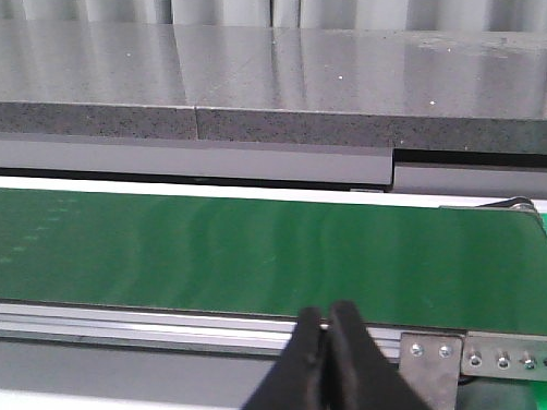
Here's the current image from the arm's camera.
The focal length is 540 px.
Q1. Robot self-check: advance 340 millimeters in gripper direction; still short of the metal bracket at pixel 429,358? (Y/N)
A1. N

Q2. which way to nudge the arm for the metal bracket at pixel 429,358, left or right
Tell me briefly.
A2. I'd say right.

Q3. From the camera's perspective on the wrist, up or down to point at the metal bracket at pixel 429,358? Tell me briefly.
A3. Needs to go down.

